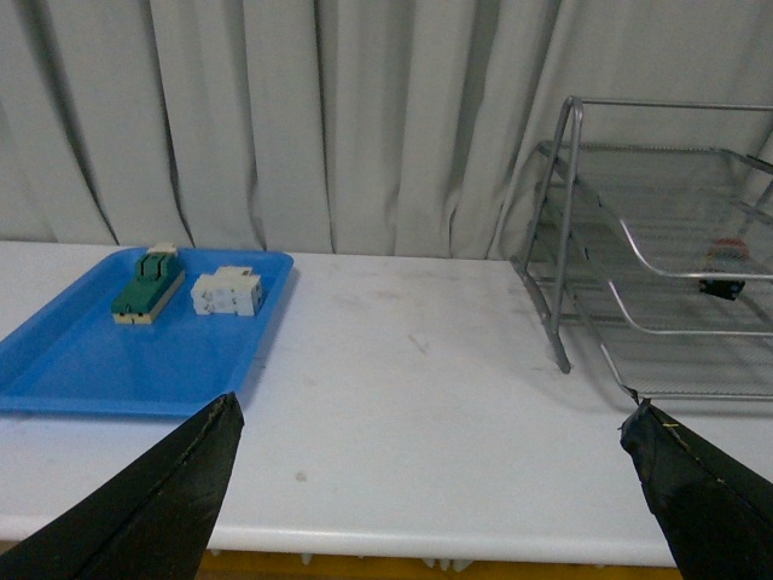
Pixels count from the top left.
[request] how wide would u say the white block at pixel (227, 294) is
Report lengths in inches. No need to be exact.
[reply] Best guess: 3 in.
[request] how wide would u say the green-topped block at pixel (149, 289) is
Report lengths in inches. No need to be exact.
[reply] Best guess: 2 in.
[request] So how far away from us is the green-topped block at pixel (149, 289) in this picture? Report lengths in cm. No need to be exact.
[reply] I'd estimate 59 cm.
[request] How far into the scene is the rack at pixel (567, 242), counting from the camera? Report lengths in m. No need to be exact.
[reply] It's 0.53 m away.
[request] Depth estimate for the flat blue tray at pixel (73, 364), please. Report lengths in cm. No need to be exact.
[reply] Depth: 52 cm.
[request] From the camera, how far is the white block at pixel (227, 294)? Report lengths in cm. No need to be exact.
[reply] Around 59 cm.
